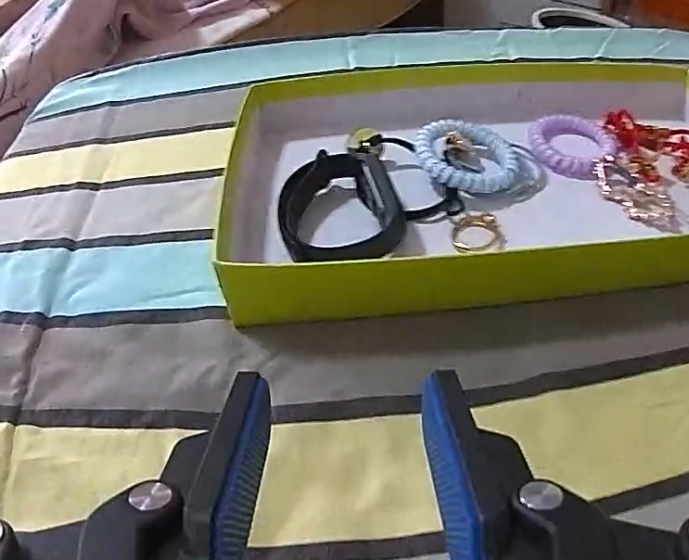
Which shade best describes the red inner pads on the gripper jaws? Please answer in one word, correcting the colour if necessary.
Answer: Blue
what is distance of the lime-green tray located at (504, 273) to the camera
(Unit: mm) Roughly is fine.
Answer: 209 mm from the camera.
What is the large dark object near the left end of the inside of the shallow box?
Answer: It is a black wristband resembling a fitness tracker.
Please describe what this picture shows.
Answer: A gripper faces a shallow lime-green box holding a black wristband, coiled hair ties and assorted jewellery, set on a striped cloth.
